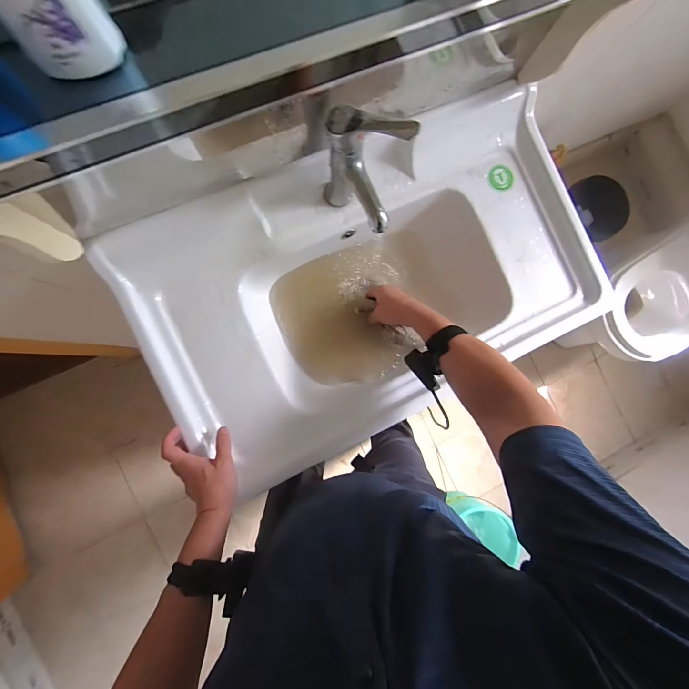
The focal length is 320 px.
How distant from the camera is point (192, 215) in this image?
518 mm

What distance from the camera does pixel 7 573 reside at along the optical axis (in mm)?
1104

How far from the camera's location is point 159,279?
52.6 centimetres

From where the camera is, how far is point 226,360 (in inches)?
21.74

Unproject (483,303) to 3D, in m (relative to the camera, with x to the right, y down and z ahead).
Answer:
(0.274, -0.080, 0.627)

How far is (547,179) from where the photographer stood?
2.008 ft

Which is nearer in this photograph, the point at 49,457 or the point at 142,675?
the point at 142,675

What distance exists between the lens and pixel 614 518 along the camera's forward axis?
23.5cm

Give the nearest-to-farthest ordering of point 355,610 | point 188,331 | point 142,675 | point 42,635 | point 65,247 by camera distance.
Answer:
1. point 355,610
2. point 142,675
3. point 65,247
4. point 188,331
5. point 42,635

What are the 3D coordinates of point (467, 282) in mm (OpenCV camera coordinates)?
(244, -123, 635)

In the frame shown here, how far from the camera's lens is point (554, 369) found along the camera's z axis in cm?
144.8

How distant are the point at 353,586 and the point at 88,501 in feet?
4.829

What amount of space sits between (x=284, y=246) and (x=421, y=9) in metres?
0.367

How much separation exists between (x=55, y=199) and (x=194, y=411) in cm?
39.2

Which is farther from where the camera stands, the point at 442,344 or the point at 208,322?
the point at 208,322

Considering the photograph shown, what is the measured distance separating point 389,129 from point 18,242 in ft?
1.404

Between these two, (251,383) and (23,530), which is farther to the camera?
(23,530)

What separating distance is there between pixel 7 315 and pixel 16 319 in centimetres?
1.7

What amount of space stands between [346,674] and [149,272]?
0.555 meters

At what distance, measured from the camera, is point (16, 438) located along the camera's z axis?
1.181 m

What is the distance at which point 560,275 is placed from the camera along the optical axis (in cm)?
62.7

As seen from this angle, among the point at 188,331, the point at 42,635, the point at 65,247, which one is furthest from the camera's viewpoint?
the point at 42,635

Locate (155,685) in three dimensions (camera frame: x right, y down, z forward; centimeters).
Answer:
(-20.5, 36.9, 34.6)
